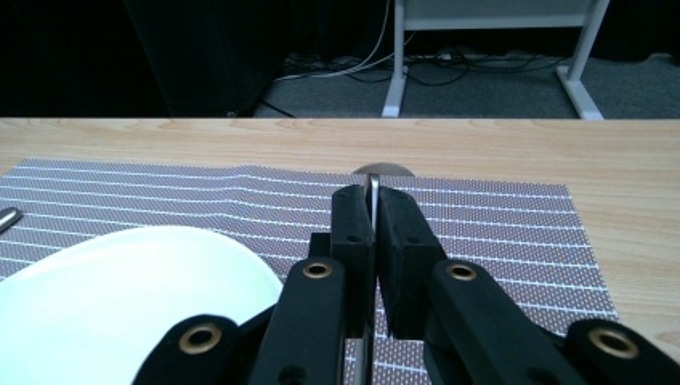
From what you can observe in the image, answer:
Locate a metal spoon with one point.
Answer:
(371,182)

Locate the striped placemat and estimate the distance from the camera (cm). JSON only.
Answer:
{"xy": [497, 233], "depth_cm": 20.0}

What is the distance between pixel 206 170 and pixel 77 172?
12.0 cm

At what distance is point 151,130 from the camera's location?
33.2 centimetres

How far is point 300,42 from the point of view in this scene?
1.909 meters

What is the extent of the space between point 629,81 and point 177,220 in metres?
1.868

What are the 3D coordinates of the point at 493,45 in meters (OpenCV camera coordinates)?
(0.780, -0.747, 1.745)

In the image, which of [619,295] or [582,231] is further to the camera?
[582,231]

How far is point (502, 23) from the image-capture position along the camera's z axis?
1.388m

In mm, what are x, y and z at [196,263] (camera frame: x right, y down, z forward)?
(-80, 40, 197)

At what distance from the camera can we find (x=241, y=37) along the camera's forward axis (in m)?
1.402

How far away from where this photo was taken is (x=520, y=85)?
4.968 feet

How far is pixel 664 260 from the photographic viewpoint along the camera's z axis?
6.94 inches

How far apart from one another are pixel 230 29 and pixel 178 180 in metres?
1.237

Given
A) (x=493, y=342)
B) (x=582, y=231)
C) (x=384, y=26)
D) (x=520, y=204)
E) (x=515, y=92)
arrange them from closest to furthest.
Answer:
(x=493, y=342) < (x=582, y=231) < (x=520, y=204) < (x=515, y=92) < (x=384, y=26)

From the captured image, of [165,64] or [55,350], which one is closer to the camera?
[55,350]

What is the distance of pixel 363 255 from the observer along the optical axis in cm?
7.7

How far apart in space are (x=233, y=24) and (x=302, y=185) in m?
1.315

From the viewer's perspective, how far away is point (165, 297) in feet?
0.618
